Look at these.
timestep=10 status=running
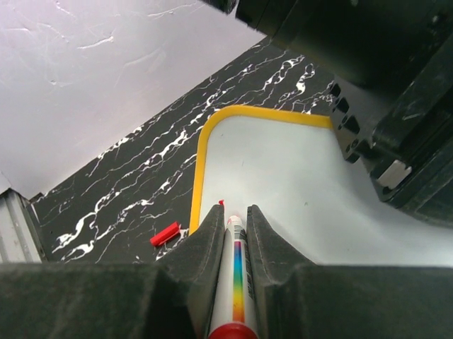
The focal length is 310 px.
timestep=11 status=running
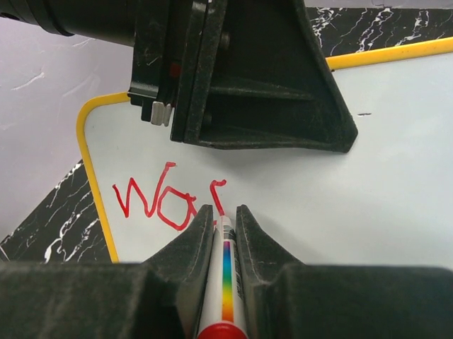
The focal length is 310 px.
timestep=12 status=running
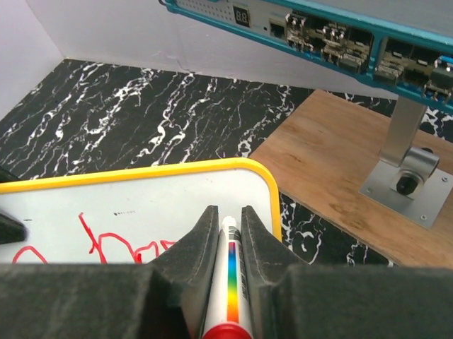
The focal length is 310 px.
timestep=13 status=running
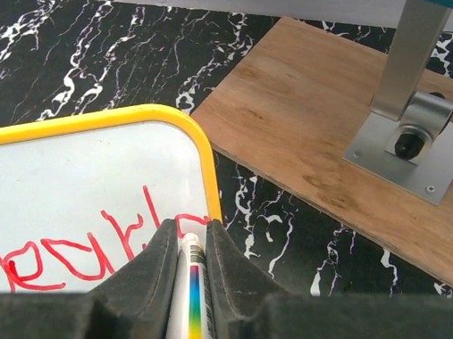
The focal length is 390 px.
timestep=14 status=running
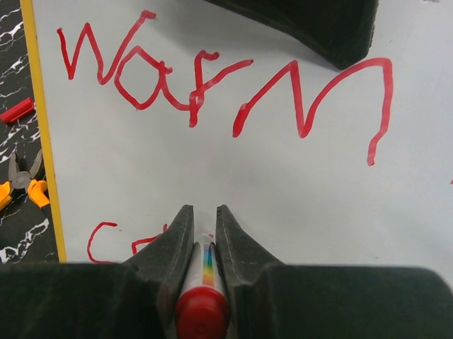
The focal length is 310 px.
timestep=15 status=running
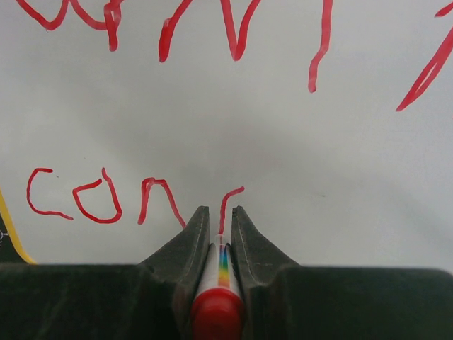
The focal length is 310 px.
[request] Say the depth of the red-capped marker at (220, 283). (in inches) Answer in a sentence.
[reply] It's about 2.8 inches away.
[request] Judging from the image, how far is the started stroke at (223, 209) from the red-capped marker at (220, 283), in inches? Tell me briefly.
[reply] Close to 3.9 inches.
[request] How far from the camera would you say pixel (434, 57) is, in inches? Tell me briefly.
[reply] Approximately 4.4 inches.
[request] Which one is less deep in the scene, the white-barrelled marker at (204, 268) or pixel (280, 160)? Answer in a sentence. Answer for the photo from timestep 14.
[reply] The white-barrelled marker at (204, 268) is closer.
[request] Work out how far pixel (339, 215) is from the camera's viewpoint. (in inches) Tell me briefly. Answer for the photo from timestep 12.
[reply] 16.6 inches from the camera.
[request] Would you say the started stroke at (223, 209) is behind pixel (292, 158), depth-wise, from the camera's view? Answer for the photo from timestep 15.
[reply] yes
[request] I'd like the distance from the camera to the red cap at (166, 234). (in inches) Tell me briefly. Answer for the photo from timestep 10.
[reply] About 15.9 inches.
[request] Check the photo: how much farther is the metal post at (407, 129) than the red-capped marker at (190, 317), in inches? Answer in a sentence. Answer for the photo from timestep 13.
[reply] It's 11.1 inches deeper.
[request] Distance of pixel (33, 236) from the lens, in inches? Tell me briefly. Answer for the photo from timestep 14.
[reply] 11.7 inches or so.
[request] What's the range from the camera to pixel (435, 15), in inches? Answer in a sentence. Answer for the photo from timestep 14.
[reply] The camera is 4.4 inches from pixel (435, 15).
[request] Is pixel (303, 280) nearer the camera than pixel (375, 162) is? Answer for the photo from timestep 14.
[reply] yes
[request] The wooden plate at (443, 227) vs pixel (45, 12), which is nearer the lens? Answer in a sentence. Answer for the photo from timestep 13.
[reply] The wooden plate at (443, 227) is closer.
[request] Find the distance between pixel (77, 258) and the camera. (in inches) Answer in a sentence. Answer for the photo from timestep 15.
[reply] The depth is 8.6 inches.
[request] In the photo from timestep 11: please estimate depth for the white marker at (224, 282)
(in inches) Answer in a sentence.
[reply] The white marker at (224, 282) sits about 3.5 inches away.
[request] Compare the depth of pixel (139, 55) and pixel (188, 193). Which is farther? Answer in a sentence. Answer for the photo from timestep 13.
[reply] The farther one is pixel (139, 55).
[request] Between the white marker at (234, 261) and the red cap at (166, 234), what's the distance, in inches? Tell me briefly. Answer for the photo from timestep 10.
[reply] Roughly 12.5 inches in a straight line.
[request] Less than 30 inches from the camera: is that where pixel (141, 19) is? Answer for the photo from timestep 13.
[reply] yes
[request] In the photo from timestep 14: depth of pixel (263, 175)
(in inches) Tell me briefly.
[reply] About 6.1 inches.
